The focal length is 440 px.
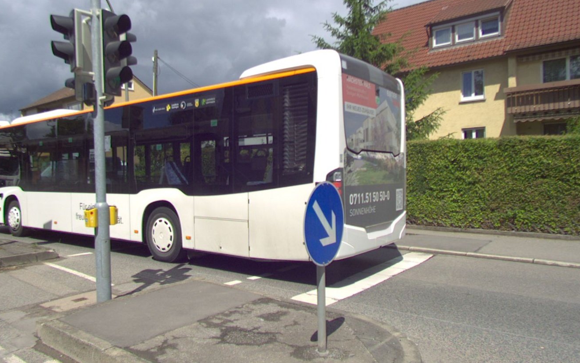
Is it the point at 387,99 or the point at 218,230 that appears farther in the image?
the point at 218,230

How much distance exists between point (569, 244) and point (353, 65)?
588 cm

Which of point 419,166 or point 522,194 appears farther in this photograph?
point 522,194

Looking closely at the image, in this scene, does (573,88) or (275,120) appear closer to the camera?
(275,120)

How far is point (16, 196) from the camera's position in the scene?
1050 centimetres

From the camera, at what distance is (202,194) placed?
6707 mm

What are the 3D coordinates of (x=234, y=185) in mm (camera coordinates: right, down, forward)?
(-954, 63, 7414)

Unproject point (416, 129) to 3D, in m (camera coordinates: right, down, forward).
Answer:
(1.80, -0.72, 6.46)

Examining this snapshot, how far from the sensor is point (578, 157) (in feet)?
29.5

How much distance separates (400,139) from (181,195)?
3.44 metres

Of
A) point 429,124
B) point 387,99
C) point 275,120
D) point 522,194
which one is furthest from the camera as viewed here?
point 522,194

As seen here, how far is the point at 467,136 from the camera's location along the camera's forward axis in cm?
1027

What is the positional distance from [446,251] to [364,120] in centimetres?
402

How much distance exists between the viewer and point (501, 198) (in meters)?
9.85

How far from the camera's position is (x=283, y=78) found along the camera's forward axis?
593 cm

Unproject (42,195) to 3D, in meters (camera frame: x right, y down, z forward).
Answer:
(-5.66, 0.31, 9.57)

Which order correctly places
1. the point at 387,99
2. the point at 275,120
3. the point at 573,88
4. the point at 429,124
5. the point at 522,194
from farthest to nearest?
the point at 573,88 → the point at 522,194 → the point at 275,120 → the point at 429,124 → the point at 387,99

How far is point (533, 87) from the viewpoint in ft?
62.8

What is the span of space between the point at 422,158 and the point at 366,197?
1.68m

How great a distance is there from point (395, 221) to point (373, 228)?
1.91ft

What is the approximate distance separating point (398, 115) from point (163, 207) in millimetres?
4052

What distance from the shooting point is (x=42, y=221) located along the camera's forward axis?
31.7ft

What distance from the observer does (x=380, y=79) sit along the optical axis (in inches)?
214
